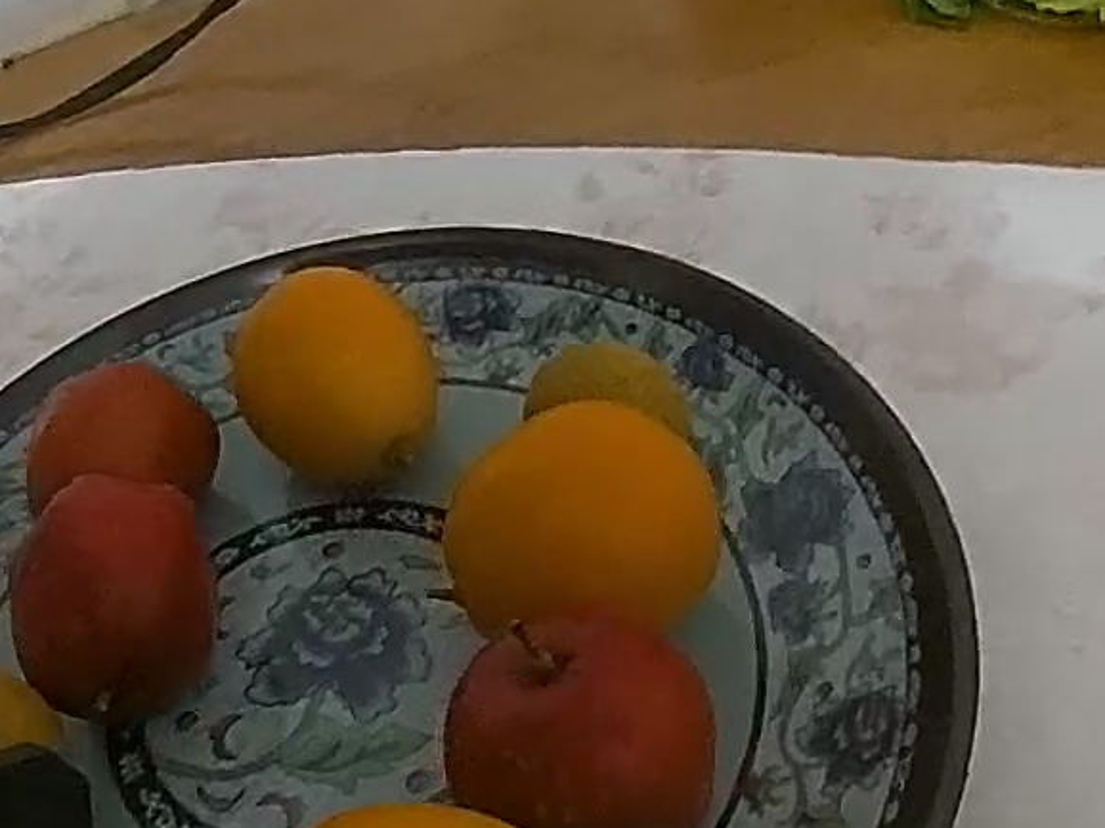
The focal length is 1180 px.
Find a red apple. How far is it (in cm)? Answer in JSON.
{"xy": [584, 733], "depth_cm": 12.3}
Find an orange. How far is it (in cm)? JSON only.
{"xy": [593, 507], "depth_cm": 14.5}
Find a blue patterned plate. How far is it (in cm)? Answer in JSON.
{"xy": [838, 654], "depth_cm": 14.8}
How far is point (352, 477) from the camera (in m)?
0.180
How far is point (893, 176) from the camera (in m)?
0.233
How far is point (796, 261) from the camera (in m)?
0.217
